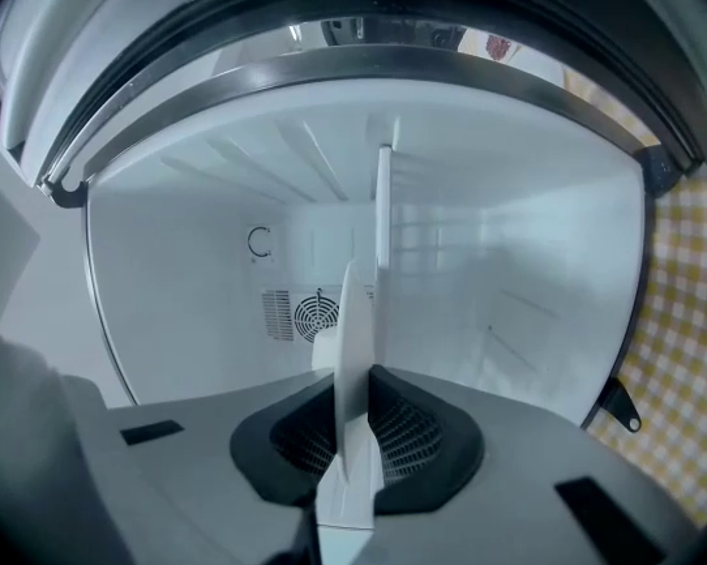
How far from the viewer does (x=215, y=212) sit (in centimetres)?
22.1

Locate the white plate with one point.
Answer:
(356,317)

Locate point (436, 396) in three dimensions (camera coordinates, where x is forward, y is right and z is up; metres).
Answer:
(0.069, 0.032, -0.045)

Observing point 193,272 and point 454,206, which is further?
point 454,206

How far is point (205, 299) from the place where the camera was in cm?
22.7

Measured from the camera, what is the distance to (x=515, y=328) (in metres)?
0.192

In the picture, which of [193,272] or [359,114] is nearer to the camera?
[359,114]

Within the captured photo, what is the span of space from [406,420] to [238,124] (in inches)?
5.64

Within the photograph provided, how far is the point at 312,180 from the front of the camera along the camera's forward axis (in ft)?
0.501

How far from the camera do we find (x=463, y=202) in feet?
0.730

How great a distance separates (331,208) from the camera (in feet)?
0.849

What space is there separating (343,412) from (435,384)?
0.147 feet

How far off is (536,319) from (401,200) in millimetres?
206

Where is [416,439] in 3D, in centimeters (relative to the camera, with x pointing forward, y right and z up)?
(6.5, 2.4, -6.2)

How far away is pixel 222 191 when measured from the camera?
0.522ft

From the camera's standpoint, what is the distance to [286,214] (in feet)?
0.879

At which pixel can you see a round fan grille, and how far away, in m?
(317, 317), 0.295 m

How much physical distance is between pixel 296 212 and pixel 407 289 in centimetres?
19.4

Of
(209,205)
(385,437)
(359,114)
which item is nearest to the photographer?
(359,114)
